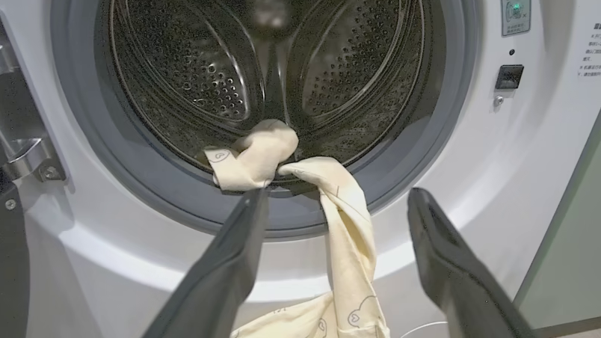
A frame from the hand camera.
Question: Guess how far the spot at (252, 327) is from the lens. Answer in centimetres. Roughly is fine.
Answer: approx. 43 cm

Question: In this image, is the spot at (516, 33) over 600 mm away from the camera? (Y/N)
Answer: N

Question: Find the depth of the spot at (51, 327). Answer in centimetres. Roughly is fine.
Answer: approx. 43 cm

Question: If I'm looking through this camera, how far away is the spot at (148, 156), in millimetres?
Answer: approx. 370 mm

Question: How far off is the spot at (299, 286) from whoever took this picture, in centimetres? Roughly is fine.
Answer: approx. 44 cm

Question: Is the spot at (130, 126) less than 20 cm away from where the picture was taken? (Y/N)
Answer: N

